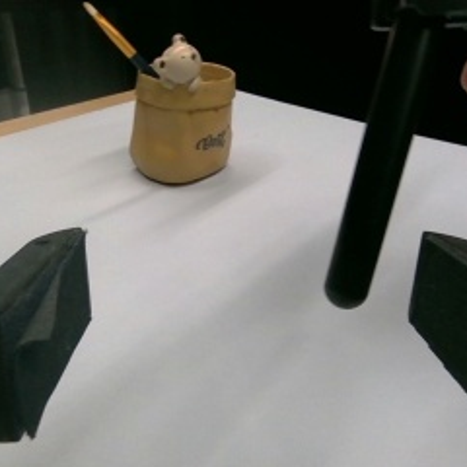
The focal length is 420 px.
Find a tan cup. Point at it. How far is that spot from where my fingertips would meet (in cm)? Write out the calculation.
Where the fingertips would meet: at (245, 262), depth ≈ 11.4 cm
Tan cup: at (181, 135), depth ≈ 30.9 cm
Forward = object depth − fingertip depth = 30.9 − 11.4 = 19.5 cm
Right of the fingertips ≈ -3.0 cm
Down from the fingertips ≈ -8.0 cm
Total distance = √(forward² + right² + down²) = √(19.5² + (-3.0)² + (-8.0)²) = 21.3 cm
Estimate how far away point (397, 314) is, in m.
0.226
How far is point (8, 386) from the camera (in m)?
0.066
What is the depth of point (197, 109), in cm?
30.3
